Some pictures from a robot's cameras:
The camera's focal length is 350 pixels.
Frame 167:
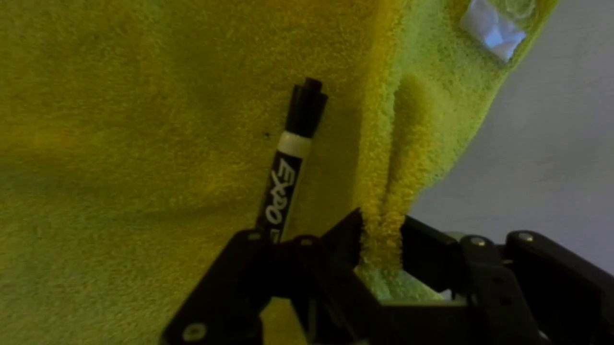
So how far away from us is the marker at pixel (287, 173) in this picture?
17.1 centimeters.
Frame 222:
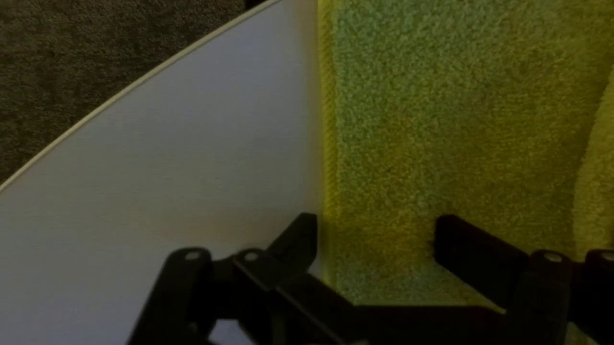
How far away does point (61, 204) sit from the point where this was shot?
16.1 centimeters.
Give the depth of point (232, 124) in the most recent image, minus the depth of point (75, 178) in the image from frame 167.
-3.5 centimeters.
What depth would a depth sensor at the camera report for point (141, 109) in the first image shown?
18.3 centimeters.
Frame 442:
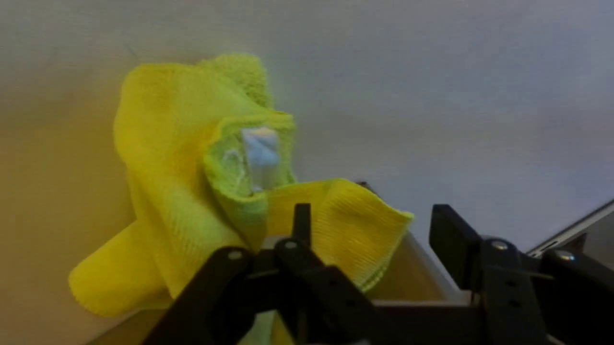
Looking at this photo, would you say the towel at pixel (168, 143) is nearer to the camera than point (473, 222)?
Yes.
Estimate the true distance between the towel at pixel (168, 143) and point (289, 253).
8.3 centimeters.
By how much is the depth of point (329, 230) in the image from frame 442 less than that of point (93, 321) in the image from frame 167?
3.5 centimeters.
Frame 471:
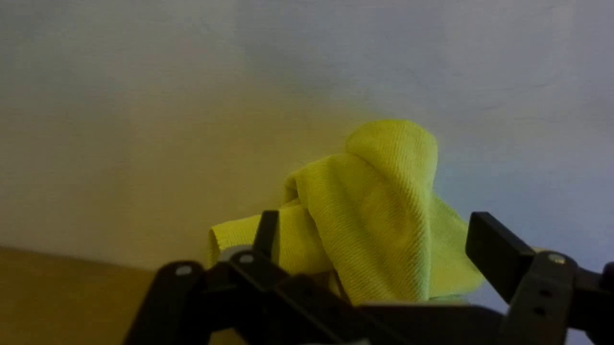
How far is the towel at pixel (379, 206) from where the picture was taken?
20.8 centimeters.
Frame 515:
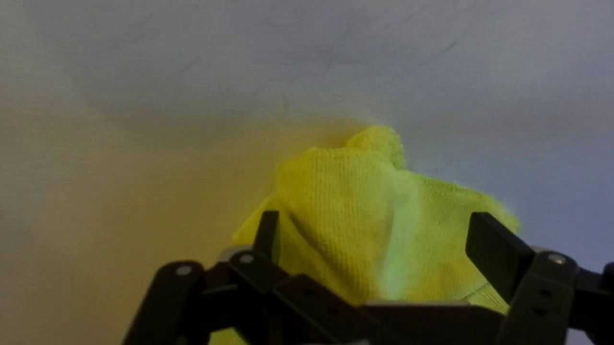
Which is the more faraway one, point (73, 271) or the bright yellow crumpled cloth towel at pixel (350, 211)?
Point (73, 271).
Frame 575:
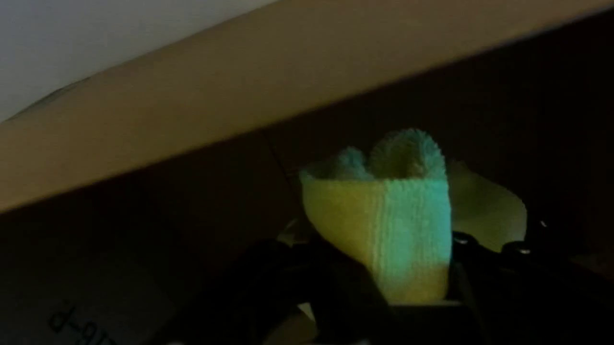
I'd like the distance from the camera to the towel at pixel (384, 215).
10.6 centimeters.
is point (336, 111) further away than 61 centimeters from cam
No.
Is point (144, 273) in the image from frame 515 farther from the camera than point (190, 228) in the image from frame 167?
Yes.
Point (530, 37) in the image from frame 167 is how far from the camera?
18.5 centimeters.
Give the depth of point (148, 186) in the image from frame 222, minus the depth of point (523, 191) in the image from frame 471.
-11.4 centimeters.
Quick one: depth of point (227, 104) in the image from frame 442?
17.5 centimeters.
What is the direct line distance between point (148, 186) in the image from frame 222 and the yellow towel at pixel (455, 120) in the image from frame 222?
14.0 centimeters.
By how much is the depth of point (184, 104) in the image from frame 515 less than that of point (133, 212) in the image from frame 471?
9.2 centimeters.
